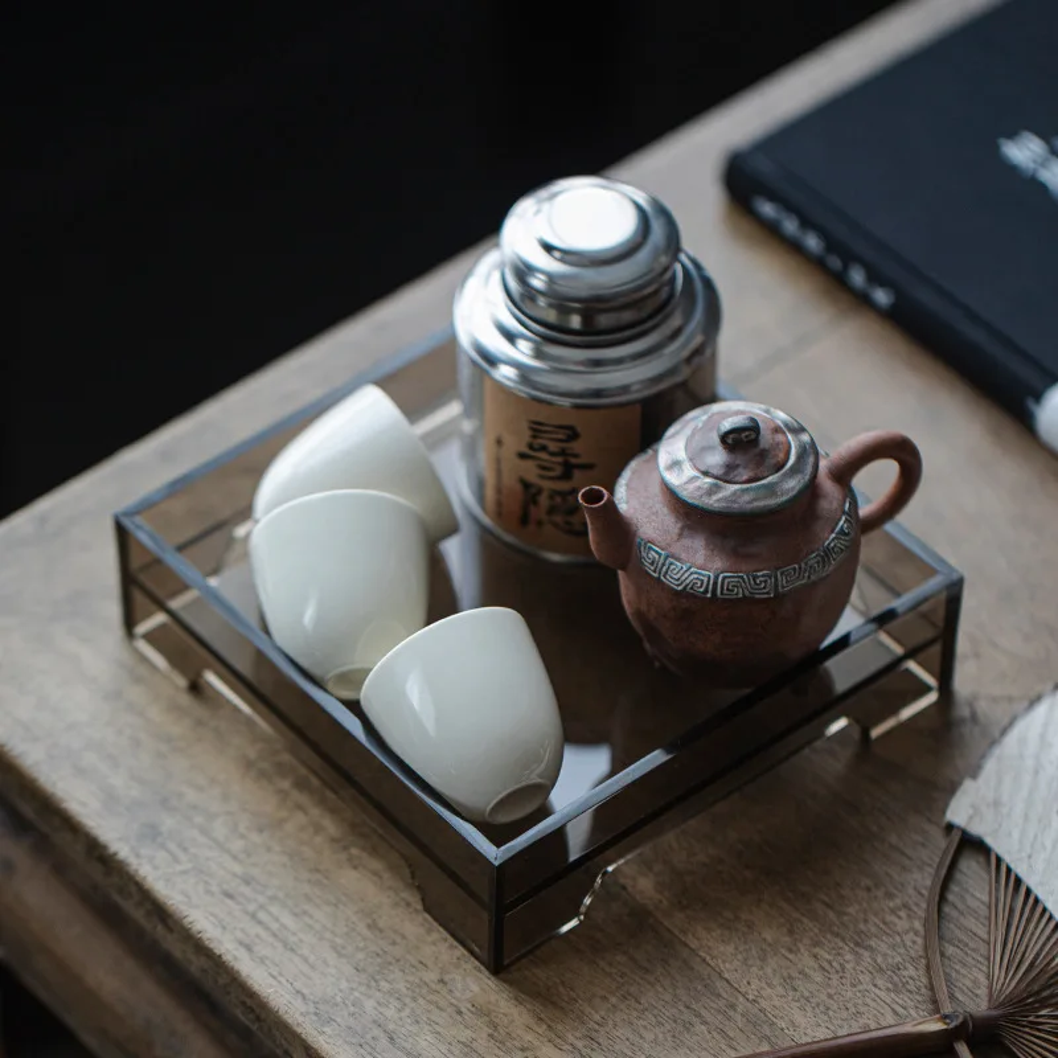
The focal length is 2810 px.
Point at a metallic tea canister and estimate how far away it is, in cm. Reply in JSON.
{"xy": [575, 353], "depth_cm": 86.2}
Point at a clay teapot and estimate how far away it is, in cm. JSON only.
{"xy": [739, 538], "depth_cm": 81.4}
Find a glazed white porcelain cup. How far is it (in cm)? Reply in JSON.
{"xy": [471, 713], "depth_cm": 81.5}
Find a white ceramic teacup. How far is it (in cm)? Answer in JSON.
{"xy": [340, 582], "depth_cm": 85.0}
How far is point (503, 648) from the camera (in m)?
0.825
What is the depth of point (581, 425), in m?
0.872
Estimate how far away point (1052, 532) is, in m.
0.965
